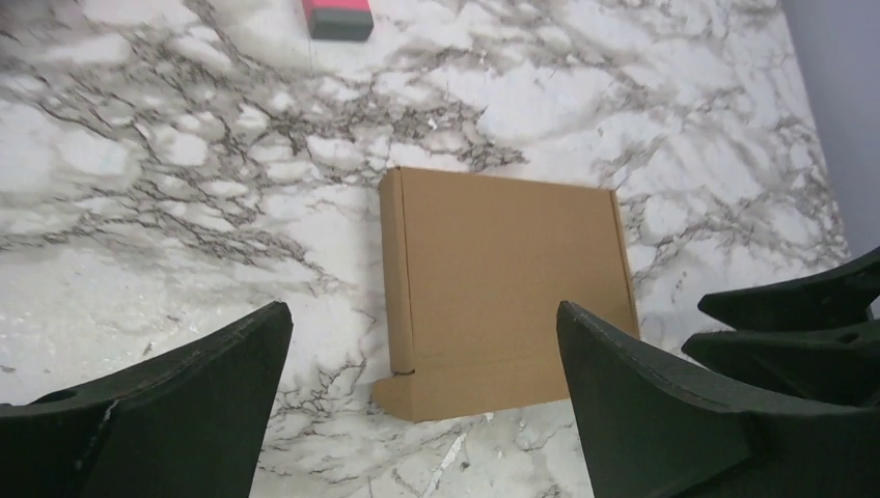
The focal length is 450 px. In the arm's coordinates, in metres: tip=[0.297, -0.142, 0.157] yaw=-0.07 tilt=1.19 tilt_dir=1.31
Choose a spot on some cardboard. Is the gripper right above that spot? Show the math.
Cardboard: at (502, 246)
Spot straight below the gripper: (323, 342)
Error right in the image ~ 0.113 m
Error up in the image ~ 0.068 m
Image right, in the arm's axes = (cos(yaw), sin(yaw)) = (cos(-0.07), sin(-0.07)) = (0.998, -0.070)
Image up, in the arm's axes = (-sin(yaw), cos(yaw)) = (0.070, 0.998)
Move = error right * image right + error up * image up = 0.113 * (0.998, -0.070) + 0.068 * (0.070, 0.998) = (0.118, 0.060) m
New position = tip + move = (0.297, -0.142) + (0.118, 0.060) = (0.415, -0.082) m
Distance to move = sqrt(0.118**2 + 0.060**2) = 0.132 m
Lined up (within 0.02 m)? 0.132 >= 0.02, so no
